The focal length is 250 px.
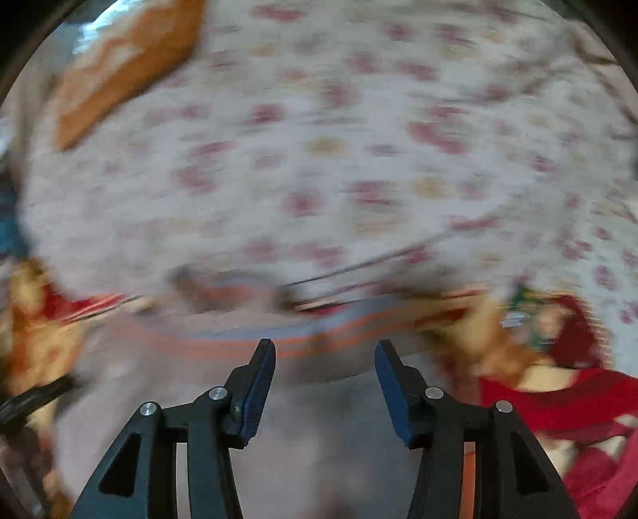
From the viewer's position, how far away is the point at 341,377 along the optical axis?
0.587 feet

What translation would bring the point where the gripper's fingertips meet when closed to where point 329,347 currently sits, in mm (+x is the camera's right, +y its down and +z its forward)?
(6, 18, 74)

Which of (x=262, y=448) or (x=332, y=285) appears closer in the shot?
(x=262, y=448)

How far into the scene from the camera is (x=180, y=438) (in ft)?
0.212

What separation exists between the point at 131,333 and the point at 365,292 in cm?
30.8

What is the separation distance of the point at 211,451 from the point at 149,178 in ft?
1.071

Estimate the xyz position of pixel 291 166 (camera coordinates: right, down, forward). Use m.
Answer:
(-0.029, -0.114, 0.222)

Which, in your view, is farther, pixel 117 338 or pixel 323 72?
pixel 117 338

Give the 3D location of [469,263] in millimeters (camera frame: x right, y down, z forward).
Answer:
(155, -20, 224)

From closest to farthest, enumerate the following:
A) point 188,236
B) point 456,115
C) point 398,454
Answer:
point 398,454 → point 456,115 → point 188,236

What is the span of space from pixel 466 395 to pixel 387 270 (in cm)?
14.3

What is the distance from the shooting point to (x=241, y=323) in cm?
21.5

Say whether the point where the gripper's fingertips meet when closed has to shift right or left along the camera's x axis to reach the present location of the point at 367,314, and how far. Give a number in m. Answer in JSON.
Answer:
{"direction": "right", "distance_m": 0.044}

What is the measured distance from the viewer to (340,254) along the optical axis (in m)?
0.238

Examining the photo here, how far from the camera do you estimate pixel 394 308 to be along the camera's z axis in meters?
0.239

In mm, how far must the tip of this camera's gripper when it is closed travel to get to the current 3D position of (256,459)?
97

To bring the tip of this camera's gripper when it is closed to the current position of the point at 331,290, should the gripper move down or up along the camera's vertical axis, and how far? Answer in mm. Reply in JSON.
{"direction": "up", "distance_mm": 29}

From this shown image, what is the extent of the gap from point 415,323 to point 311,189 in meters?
0.163

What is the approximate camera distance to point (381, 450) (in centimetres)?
12.9

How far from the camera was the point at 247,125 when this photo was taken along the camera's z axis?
21.6cm

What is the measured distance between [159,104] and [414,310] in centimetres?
39.6

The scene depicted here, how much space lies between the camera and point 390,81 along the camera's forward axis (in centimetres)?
18.6

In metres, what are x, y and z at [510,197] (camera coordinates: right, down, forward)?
(0.195, -0.088, 0.187)

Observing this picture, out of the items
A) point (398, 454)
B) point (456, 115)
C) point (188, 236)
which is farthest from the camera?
point (188, 236)

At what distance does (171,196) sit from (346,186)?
0.680 ft

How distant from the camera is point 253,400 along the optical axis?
83 mm
